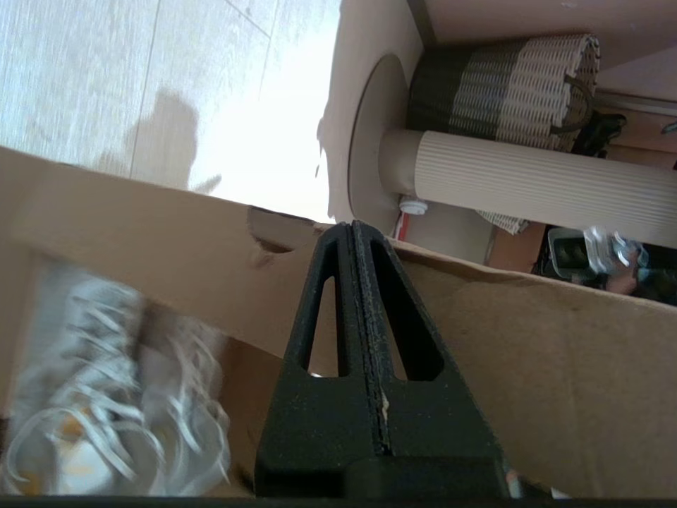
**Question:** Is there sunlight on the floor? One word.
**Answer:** Yes

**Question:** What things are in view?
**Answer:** Cardboard box, bagged white cords, woven basket, ribbed post, black gripper, floor

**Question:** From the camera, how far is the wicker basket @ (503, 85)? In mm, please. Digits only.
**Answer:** 1124

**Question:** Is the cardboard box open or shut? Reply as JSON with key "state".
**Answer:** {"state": "open"}

